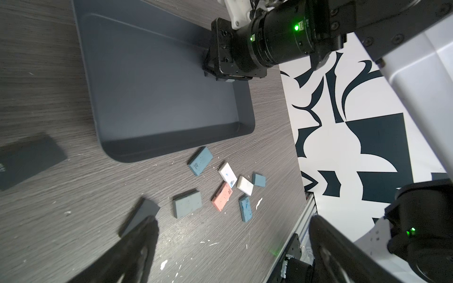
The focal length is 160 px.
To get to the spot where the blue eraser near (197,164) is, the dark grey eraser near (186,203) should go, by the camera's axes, 12 mm to the right, 54 mm up and 22 mm forward.
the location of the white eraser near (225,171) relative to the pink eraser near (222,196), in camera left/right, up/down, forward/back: 6 mm to the right, 42 mm up and 13 mm forward
